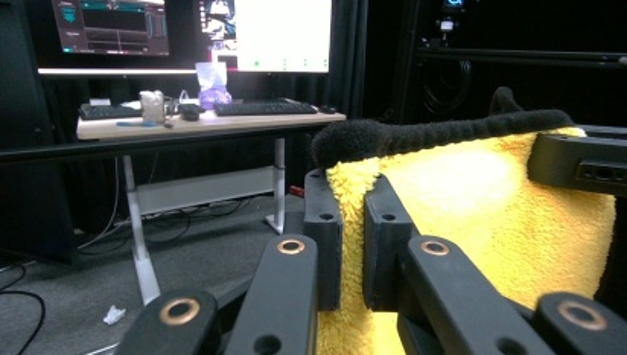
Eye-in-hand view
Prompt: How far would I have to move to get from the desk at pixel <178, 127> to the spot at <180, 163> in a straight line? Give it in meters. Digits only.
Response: 0.813

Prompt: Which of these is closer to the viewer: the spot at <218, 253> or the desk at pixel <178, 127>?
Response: desk at pixel <178, 127>

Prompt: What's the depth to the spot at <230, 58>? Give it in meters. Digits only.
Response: 1.509

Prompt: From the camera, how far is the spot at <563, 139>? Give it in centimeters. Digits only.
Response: 14.3

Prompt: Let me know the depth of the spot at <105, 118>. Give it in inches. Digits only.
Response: 44.7

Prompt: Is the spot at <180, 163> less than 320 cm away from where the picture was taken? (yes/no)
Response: yes

